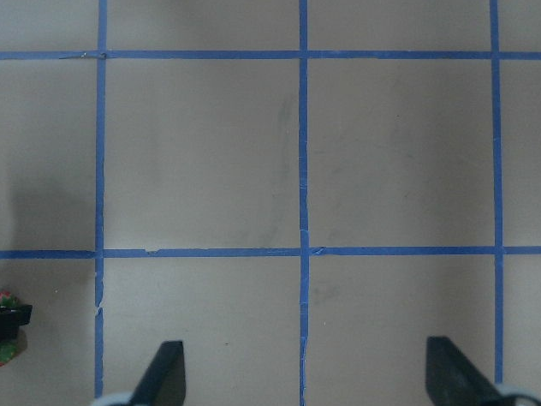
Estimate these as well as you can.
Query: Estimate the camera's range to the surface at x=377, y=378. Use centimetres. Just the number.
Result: 47.7
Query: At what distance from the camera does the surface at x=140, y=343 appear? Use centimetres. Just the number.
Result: 47.0
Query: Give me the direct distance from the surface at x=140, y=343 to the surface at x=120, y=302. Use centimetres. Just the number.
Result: 5.4
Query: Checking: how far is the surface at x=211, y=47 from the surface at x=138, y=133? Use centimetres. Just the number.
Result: 13.5
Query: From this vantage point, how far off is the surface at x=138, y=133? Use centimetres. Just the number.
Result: 47.4
